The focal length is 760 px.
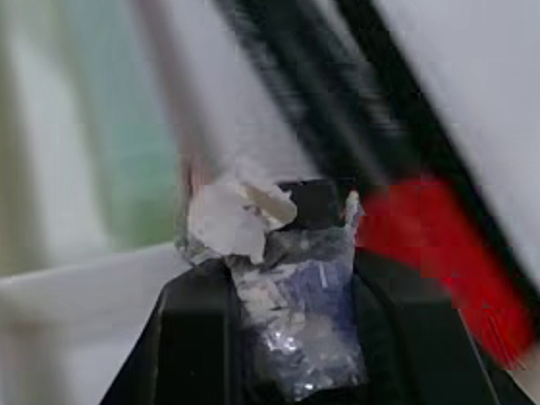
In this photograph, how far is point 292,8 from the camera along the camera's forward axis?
173mm

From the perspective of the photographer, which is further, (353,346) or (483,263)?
(483,263)

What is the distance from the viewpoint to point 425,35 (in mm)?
176

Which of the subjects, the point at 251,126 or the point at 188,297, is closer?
the point at 188,297

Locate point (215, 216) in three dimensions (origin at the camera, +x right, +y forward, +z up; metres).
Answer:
(-0.007, 0.090, -0.002)

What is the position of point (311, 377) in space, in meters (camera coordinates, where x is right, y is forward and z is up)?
(0.004, 0.077, -0.018)

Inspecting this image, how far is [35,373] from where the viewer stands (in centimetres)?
13.7

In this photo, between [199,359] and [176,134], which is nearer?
[199,359]

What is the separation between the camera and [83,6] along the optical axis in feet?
0.55

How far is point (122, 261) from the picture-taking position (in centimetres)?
14.2

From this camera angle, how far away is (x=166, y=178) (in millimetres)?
150

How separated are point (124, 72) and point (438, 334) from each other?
106 mm

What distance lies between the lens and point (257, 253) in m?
0.09

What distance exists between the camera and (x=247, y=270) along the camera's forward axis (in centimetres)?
8.6

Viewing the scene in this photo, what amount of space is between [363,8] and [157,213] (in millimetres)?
73

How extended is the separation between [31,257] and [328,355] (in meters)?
0.09

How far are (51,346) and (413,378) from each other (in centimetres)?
9.1

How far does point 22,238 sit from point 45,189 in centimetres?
1.2

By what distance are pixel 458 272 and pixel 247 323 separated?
0.07 metres

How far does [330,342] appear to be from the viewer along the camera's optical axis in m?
0.08

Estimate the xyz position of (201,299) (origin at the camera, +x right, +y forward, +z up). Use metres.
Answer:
(-0.007, 0.079, -0.010)
